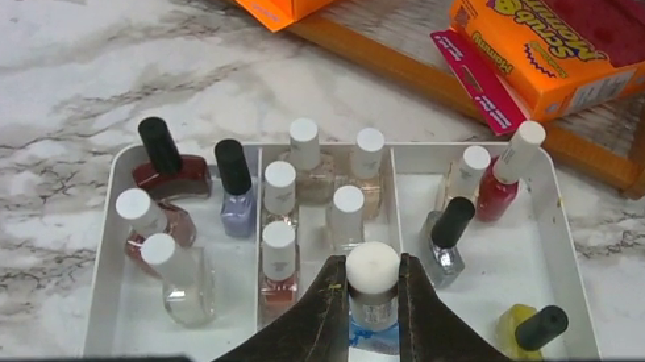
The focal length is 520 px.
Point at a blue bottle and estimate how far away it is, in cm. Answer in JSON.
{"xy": [240, 199], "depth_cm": 29.0}
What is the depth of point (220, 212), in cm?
31.9
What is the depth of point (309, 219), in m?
0.326
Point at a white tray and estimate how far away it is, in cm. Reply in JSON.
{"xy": [520, 261], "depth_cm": 33.5}
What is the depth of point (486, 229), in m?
0.342
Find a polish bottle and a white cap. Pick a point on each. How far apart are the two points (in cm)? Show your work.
Polish bottle: pixel (184, 270), depth ≈ 25.0 cm
White cap: pixel (137, 208), depth ≈ 24.0 cm
Offset in the image plane ≈ 3.5 cm
Depth offset = 25.0 - 24.0 = 1.0 cm
Distance = √(offset in the image plane² + depth offset²) = √(3.5² + 1.0²) = 3.6 cm
